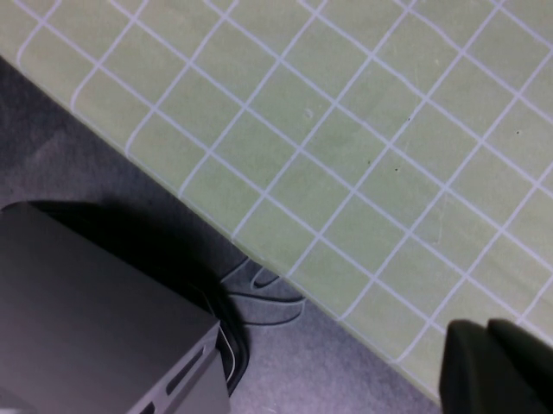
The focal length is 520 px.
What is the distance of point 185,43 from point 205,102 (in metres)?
0.043

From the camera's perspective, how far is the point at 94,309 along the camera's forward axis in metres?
0.753

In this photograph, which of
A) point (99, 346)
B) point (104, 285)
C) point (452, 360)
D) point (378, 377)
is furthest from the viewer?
point (378, 377)

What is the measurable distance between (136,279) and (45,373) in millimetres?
289

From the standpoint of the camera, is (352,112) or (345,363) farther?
(345,363)

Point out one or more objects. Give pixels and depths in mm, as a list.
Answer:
- grey box (86, 319): 723 mm

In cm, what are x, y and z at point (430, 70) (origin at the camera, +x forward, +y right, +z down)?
(36.9, 10.9, -10.4)

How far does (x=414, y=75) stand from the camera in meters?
0.369

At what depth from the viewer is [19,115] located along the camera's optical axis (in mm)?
1044

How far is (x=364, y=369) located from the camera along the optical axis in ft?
3.379

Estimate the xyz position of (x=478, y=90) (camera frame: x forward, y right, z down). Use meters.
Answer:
(0.369, 0.142, -0.090)

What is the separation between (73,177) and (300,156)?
801 mm

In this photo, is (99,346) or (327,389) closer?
(99,346)

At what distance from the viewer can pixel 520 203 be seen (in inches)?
14.55

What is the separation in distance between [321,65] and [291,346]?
757 mm

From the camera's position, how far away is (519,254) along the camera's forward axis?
37.0 cm

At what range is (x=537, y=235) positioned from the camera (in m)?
0.370

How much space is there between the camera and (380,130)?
368mm
